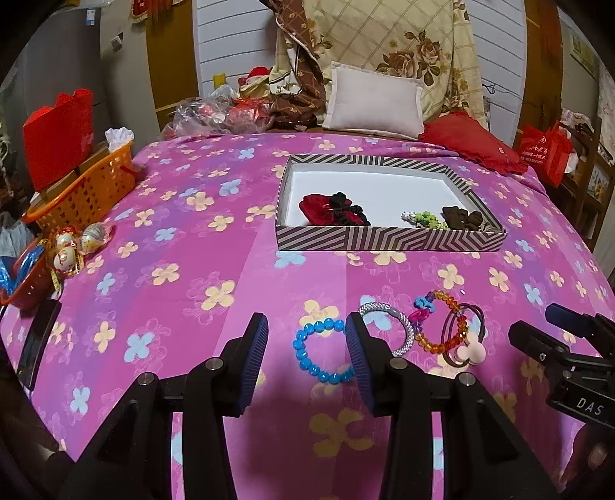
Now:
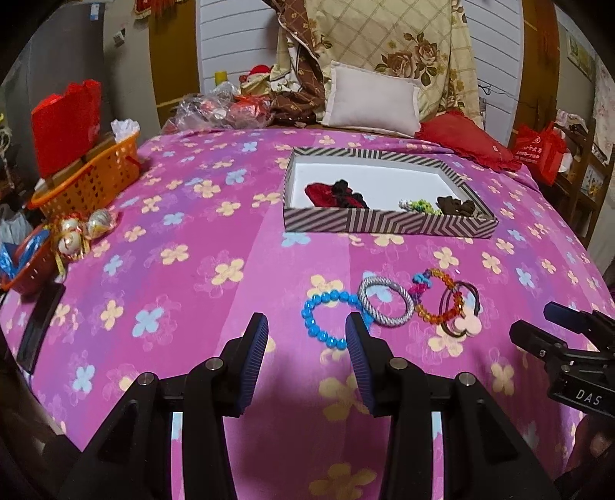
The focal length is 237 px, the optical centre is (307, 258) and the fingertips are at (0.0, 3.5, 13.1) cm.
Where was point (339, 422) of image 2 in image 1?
[329, 459]
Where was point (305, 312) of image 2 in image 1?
[297, 343]
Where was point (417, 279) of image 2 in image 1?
[419, 303]
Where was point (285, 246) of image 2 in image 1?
[278, 267]
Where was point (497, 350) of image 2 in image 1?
[500, 379]
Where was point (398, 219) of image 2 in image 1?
[400, 235]
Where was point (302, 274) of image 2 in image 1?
[295, 300]
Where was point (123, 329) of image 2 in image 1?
[115, 353]
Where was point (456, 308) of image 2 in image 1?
[460, 335]
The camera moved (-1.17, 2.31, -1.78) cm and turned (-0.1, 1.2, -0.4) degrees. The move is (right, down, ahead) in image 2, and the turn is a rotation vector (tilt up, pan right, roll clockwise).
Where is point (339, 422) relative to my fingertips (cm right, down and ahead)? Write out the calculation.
Same point in image 1: (329, 459)
Lens distortion: too large to triangulate
Depth ≈ 14.5 cm
Right of the camera ≈ 2.4 cm
Down from the camera ≈ 12.3 cm
Offset = (right, down, depth) − fingertips = (2.4, 12.3, 14.5) − (0.0, 3.5, 13.1) = (2.4, 8.8, 1.4) cm
If I closed now, would that point be between the fingertips? no
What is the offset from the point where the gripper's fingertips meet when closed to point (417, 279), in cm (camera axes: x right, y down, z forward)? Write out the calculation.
Same point in image 1: (419, 303)
Lens distortion: too large to triangulate
Depth ≈ 23.4 cm
Right of the camera ≈ 11.7 cm
Down from the camera ≈ 2.2 cm
Offset = (right, down, depth) − fingertips = (11.7, 2.2, 23.4) − (0.0, 3.5, 13.1) = (11.7, -1.3, 10.3) cm
If I closed now, would that point be between the fingertips? no
